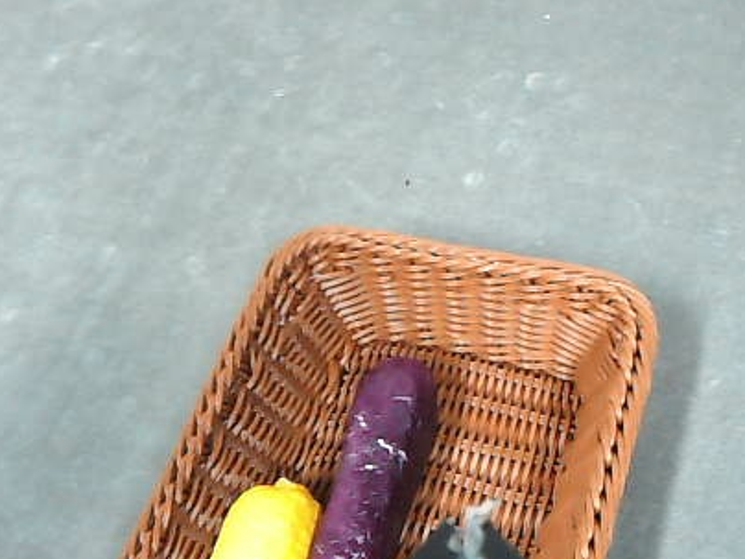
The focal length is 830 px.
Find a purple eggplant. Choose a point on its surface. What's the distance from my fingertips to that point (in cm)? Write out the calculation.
Where the fingertips would meet: pixel (474, 537), depth ≈ 13.4 cm
Purple eggplant: pixel (393, 416), depth ≈ 37.5 cm
Forward = object depth - fingertip depth = 37.5 - 13.4 = 24.1 cm
Right of the fingertips ≈ -3.7 cm
Down from the fingertips ≈ -0.8 cm
Straight-line distance = sqrt(forward^2 + right^2 + down^2) = sqrt(24.1^2 + (-3.7)^2 + (-0.8)^2) = 24.4 cm
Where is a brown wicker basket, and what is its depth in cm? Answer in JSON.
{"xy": [541, 347], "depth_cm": 41.6}
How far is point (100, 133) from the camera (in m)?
0.546
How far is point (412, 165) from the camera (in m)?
0.508
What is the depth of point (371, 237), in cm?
40.9
